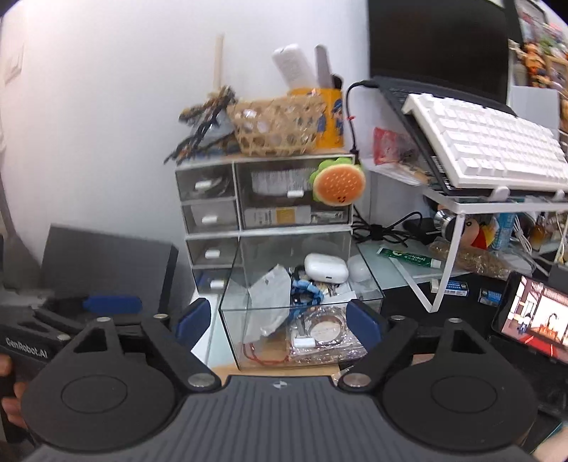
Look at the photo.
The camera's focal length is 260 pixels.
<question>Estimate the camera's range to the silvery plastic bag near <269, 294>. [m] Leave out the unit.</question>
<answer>0.327</answer>
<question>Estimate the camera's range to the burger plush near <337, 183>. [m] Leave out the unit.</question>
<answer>0.285</answer>
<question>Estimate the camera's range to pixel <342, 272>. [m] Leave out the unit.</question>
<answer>0.332</answer>
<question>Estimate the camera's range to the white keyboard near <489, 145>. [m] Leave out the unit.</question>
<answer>0.223</answer>
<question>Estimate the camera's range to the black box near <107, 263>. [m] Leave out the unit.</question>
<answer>0.427</answer>
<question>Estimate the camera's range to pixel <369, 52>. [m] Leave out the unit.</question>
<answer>0.324</answer>
